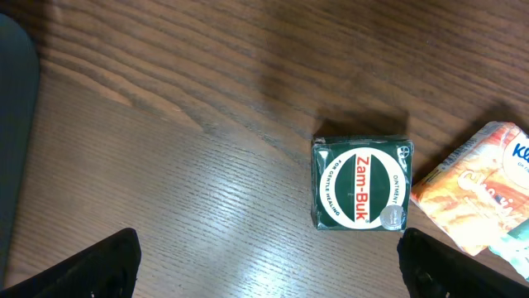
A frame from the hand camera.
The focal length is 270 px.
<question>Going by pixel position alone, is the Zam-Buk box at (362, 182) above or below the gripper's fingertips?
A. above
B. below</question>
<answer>A. above</answer>
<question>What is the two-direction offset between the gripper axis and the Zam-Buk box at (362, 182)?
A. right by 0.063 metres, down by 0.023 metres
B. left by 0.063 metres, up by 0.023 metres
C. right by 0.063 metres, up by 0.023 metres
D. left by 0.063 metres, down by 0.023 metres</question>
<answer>A. right by 0.063 metres, down by 0.023 metres</answer>
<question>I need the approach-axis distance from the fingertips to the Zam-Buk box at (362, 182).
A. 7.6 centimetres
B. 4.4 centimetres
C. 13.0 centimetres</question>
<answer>A. 7.6 centimetres</answer>
